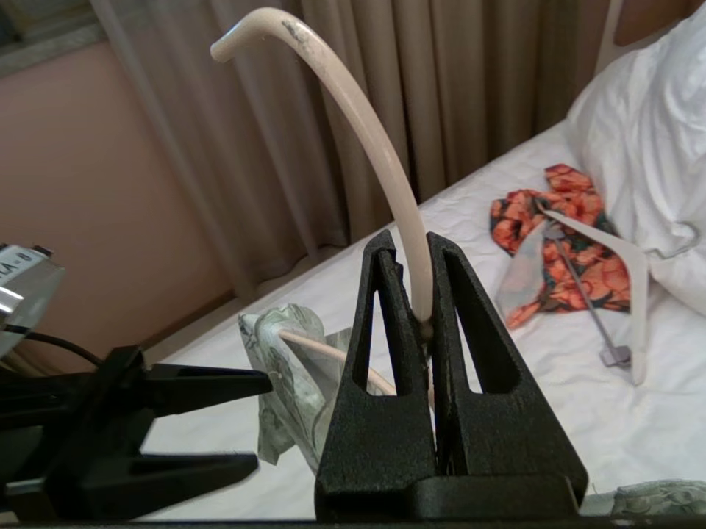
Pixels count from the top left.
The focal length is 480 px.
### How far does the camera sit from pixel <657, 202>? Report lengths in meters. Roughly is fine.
0.85 m from the camera.

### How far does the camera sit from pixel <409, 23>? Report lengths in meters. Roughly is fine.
1.55 m from the camera.

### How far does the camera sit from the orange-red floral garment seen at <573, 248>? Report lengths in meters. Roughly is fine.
0.96 m from the camera.

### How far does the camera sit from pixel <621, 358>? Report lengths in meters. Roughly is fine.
0.80 m from the camera.

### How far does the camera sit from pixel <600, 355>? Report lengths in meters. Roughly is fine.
0.81 m from the camera.

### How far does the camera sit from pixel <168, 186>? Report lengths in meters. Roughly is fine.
1.59 m from the camera.

